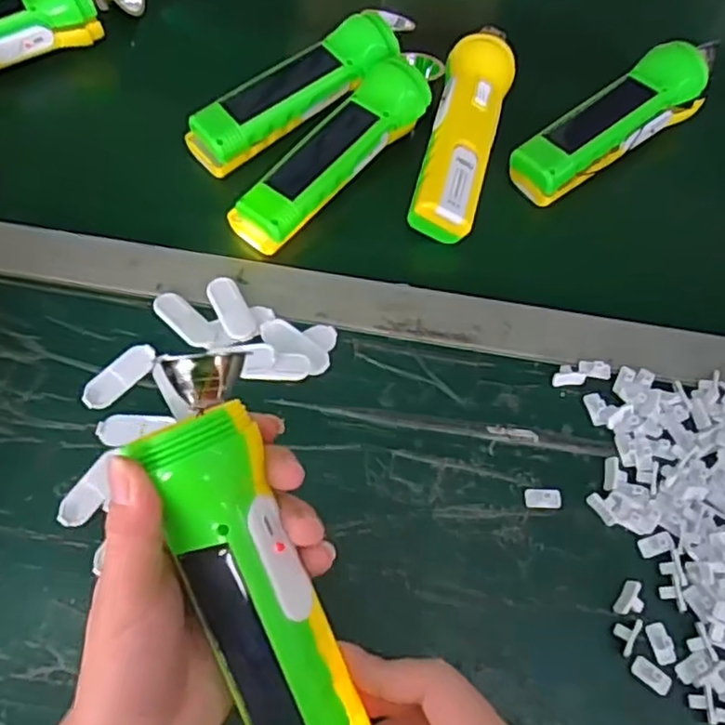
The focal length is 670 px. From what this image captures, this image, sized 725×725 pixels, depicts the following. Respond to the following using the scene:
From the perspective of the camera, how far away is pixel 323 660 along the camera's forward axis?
255 millimetres

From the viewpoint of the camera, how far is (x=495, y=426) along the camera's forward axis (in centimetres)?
41.5

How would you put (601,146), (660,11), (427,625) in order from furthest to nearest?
1. (660,11)
2. (601,146)
3. (427,625)

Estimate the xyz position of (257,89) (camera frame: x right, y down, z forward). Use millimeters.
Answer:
(-76, -197, 482)

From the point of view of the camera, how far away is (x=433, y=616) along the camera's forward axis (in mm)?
371

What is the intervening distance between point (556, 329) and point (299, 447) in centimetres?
18.3

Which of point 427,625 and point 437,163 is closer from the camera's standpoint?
point 427,625

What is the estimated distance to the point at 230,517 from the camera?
24.5cm

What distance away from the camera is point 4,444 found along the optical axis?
1.287 feet

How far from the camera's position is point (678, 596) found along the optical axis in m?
0.374

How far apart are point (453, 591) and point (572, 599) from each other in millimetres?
67

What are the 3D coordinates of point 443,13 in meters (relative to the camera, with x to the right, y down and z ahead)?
(0.082, -0.350, 0.671)

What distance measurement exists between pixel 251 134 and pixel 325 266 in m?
0.108

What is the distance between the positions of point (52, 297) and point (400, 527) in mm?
269

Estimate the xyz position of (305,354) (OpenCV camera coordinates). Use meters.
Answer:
(-0.036, -0.005, 0.423)

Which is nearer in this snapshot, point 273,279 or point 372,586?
point 372,586

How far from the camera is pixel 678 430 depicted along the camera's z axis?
0.415m

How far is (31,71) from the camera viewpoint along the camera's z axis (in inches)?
21.26

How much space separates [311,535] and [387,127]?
327 mm

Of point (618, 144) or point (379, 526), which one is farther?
point (618, 144)

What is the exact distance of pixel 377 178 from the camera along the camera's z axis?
504 mm

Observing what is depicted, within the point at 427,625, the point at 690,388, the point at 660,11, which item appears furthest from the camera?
the point at 660,11

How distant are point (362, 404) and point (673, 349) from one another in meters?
0.210
